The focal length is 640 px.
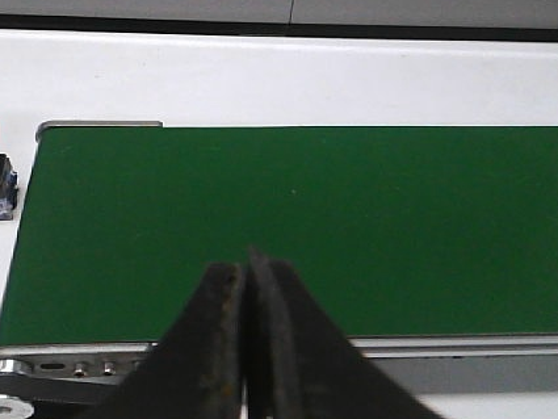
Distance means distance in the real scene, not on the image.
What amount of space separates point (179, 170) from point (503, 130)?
21.8 cm

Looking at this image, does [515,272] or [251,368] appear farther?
[515,272]

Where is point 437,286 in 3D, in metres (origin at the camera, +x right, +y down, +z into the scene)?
(0.085, 0.041, 0.359)

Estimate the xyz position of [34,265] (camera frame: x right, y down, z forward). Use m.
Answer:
(-0.130, 0.030, 0.342)

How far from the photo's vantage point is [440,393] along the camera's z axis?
0.390m

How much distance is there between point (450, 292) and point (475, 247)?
1.41 inches

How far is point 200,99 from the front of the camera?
1.745ft

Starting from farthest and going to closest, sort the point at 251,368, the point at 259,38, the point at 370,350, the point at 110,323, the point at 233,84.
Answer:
the point at 259,38 → the point at 233,84 → the point at 370,350 → the point at 110,323 → the point at 251,368

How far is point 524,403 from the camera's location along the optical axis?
1.292 ft

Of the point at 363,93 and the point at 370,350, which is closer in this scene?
the point at 370,350

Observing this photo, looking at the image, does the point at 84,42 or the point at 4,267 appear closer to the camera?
the point at 4,267

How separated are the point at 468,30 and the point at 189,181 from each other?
35.7cm

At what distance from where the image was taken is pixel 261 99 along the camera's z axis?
53.9 cm

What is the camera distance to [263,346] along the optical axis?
0.105 m

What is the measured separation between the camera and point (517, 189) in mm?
408

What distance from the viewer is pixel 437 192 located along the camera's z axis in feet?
1.314

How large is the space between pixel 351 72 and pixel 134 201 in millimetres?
270

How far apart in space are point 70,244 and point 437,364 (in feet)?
0.748

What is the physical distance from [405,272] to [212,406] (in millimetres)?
302

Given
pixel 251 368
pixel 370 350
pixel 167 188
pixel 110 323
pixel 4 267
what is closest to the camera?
pixel 251 368

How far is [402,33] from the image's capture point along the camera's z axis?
606mm

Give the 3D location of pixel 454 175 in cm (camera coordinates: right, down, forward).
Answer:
(11.0, -2.2, 41.1)

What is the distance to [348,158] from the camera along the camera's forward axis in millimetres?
412
